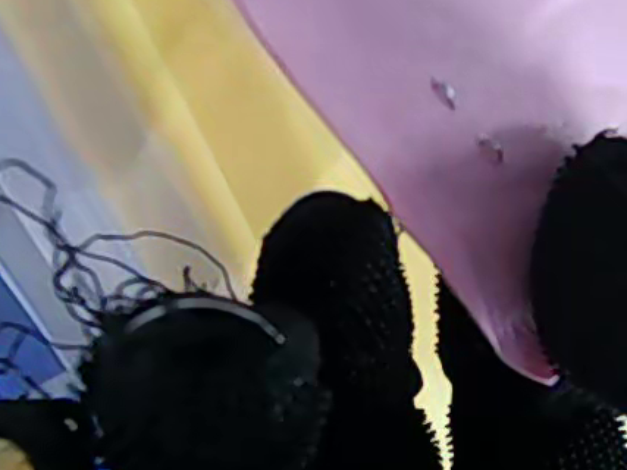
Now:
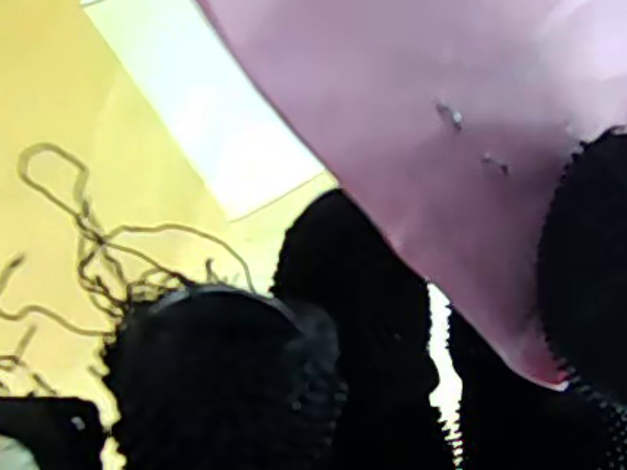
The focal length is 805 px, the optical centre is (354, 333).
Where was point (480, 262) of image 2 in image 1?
moved
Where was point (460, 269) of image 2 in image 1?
moved
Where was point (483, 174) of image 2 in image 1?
moved
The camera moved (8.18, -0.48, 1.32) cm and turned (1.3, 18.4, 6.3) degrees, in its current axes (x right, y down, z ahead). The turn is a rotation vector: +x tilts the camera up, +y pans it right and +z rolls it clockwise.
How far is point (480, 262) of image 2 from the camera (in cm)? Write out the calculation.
In image 1: it moved, so can't triangulate
Depth by eye ≈ 10.2 cm
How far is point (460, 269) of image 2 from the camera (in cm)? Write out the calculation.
In image 1: it moved, so can't triangulate
Depth by eye ≈ 10.1 cm
